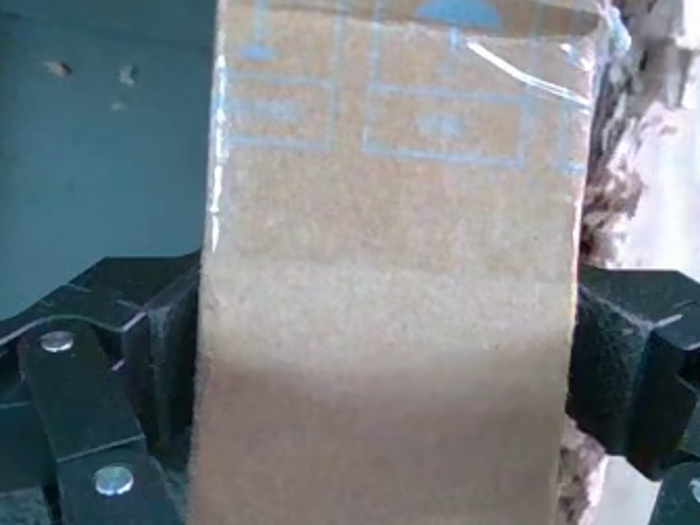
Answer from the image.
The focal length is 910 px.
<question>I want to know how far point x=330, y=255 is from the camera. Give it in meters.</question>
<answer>0.122</answer>
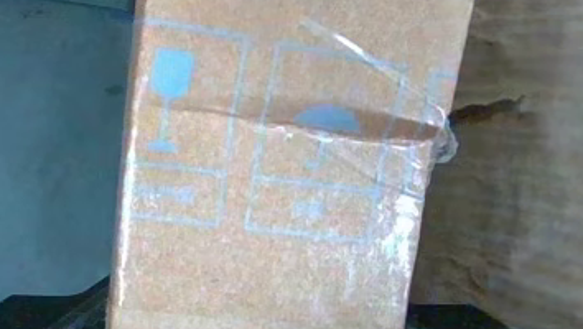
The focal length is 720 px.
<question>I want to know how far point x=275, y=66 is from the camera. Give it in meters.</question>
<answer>0.116</answer>
